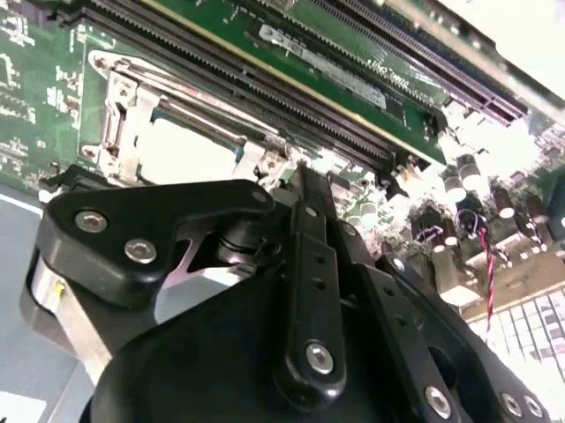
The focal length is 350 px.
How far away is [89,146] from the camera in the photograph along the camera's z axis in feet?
0.58

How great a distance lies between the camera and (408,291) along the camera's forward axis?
106mm

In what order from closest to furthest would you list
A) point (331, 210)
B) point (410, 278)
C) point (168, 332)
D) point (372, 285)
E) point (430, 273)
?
point (168, 332)
point (372, 285)
point (410, 278)
point (331, 210)
point (430, 273)

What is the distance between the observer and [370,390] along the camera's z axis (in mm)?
69

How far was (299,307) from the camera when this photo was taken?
72mm

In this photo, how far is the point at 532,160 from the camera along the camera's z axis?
14.7 cm

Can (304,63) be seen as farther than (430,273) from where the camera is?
No

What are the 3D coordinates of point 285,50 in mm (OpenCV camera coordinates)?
(1, -49, 107)

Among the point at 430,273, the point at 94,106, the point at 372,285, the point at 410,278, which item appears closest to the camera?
the point at 372,285

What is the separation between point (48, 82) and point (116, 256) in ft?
0.42

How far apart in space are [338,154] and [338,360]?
0.352 ft

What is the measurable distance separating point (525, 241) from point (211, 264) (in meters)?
0.14

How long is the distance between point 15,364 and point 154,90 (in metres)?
0.15

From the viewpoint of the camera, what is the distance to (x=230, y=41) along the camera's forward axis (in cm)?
9.6

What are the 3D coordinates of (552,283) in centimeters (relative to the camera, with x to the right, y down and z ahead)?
(11.9, 3.2, 15.2)

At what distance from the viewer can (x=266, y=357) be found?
66 millimetres

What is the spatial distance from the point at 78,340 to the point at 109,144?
0.12 meters

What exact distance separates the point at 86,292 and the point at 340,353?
0.05 metres

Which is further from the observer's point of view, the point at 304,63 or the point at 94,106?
the point at 94,106

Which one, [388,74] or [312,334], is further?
[388,74]

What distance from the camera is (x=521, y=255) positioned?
167 mm

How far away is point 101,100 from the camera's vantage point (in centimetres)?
15.5

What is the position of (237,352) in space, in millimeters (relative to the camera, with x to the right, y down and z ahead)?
(-8, 26, 64)
